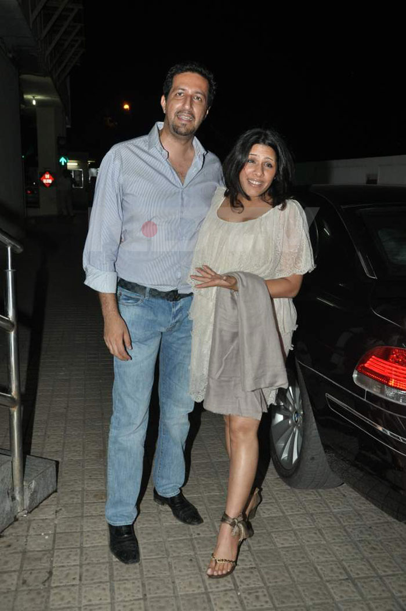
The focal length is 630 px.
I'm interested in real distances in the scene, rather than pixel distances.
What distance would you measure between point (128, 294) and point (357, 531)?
5.43 ft

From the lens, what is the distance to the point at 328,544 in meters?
3.07

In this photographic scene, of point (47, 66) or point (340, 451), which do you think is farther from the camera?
point (47, 66)

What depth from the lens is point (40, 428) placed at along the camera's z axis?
447 centimetres

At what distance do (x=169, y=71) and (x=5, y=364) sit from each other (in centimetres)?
385

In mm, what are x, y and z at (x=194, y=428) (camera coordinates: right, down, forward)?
(-61, 883, 4559)

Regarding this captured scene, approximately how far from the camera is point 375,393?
8.54 ft

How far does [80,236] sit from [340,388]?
17549mm

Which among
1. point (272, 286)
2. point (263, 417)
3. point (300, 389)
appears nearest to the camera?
point (272, 286)

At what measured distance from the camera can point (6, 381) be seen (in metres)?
5.41

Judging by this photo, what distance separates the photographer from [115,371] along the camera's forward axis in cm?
294

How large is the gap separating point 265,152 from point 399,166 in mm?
10213

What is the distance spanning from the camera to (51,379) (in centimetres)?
555

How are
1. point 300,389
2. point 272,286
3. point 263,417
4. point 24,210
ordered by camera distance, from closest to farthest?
point 272,286 < point 300,389 < point 263,417 < point 24,210

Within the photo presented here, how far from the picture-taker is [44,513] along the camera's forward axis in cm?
329

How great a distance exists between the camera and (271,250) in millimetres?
2723

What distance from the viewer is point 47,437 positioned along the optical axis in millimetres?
4316

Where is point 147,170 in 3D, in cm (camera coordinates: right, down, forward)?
(-24, -59, 275)

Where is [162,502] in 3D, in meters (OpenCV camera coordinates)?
(-0.22, 1.05, 3.37)

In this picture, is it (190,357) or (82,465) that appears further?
(82,465)

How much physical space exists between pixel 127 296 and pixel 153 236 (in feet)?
0.96

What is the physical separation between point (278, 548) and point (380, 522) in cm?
60

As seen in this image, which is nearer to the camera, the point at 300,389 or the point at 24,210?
the point at 300,389
